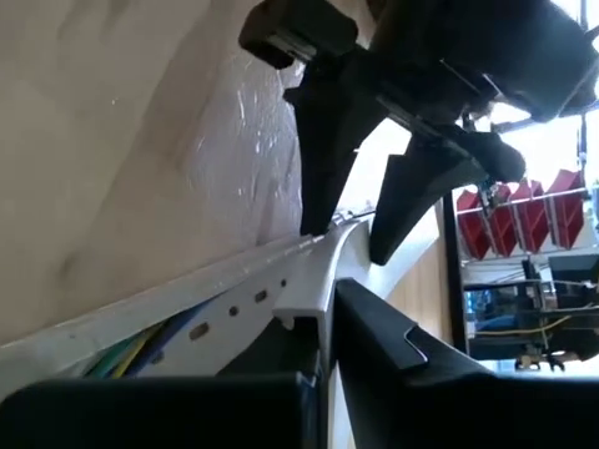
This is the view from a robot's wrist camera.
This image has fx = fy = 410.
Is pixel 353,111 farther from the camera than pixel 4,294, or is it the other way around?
Pixel 353,111.
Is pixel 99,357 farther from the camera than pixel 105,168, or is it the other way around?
Pixel 105,168.
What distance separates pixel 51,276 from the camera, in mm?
137 millimetres.
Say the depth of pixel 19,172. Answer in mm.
135 millimetres.
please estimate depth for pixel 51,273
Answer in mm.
137 millimetres.
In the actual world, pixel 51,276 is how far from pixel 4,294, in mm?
16 millimetres.
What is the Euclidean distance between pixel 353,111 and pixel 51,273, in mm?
157 millimetres.
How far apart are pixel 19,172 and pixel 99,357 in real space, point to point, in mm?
69 millimetres.
